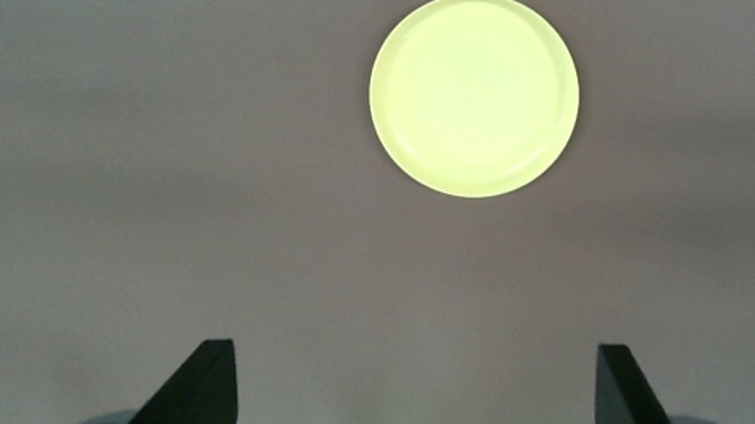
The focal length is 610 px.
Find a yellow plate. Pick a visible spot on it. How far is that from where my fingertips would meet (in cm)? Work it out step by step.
Where the fingertips would meet: at (422, 359), depth ≈ 16.4 cm
Yellow plate: at (475, 83), depth ≈ 55.5 cm
Forward = object depth - fingertip depth = 55.5 - 16.4 = 39.1 cm
Right of the fingertips ≈ 2.2 cm
Down from the fingertips ≈ -10.8 cm
Straight-line distance = √(forward² + right² + down²) = √(39.1² + 2.2² + (-10.8)²) = 40.6 cm
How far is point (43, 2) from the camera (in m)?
0.550
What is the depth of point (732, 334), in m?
0.619
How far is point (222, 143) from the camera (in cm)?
58.3
